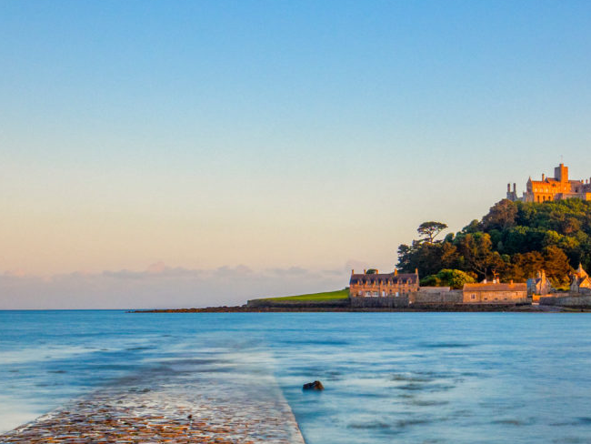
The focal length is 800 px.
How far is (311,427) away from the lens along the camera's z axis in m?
17.0

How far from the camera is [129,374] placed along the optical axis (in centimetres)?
2951

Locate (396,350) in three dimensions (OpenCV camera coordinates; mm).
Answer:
(6292, 8031, 48919)

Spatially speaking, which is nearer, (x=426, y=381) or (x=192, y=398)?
(x=192, y=398)

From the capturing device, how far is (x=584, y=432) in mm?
16145

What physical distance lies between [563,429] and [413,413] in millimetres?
4090

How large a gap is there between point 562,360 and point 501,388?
14.8 metres

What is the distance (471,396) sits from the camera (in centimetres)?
2350

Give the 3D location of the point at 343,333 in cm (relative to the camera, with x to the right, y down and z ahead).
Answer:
(472, 1107, 7824)

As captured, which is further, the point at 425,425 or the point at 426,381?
the point at 426,381

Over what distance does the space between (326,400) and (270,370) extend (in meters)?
10.4

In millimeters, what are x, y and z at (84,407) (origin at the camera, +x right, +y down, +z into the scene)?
(-4669, 4161, 18074)

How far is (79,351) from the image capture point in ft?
159

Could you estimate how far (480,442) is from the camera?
49.2ft

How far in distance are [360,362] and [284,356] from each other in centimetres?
608

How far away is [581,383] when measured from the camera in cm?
2723

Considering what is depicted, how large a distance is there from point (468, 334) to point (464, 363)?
1423 inches

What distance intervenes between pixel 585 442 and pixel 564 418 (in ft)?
12.2

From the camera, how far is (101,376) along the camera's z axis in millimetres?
29292

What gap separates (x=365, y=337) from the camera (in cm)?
6952
